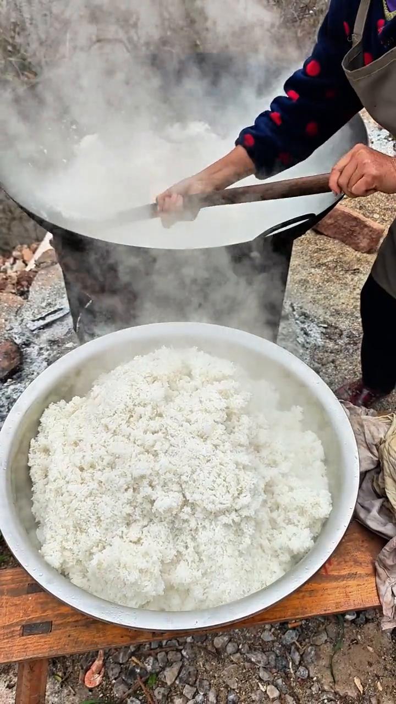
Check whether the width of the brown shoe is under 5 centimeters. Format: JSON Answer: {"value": false}
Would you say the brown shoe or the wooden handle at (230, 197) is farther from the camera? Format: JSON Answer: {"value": "brown shoe"}
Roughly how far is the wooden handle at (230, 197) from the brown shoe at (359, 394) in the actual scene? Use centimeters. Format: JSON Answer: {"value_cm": 74}
